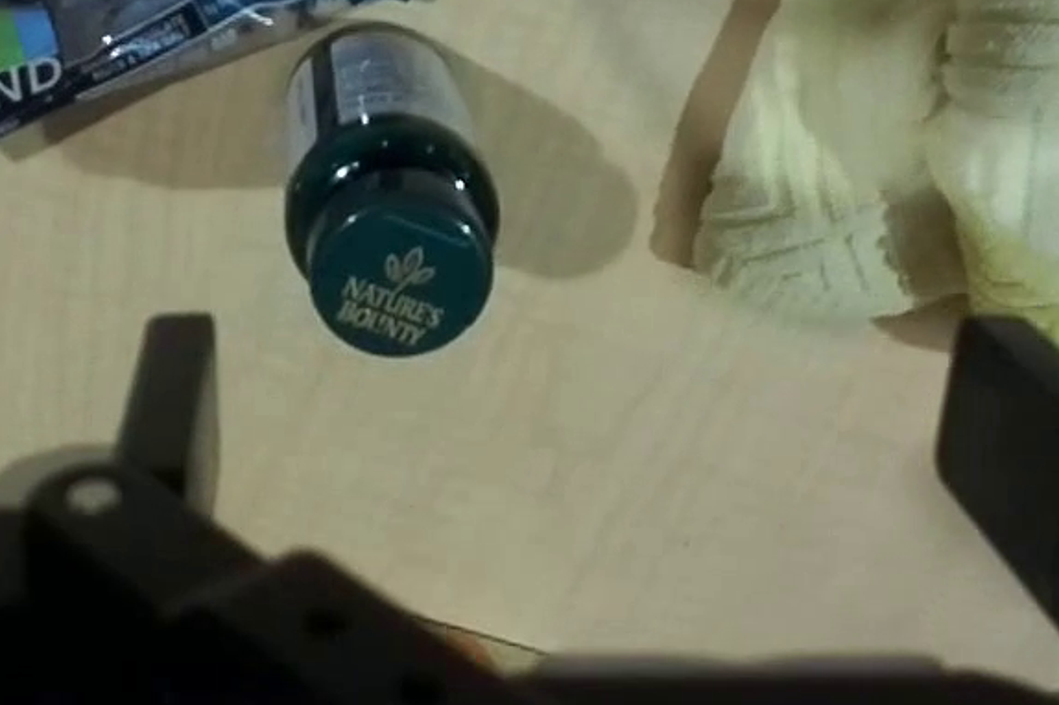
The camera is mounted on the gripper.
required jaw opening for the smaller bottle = 0.047 metres
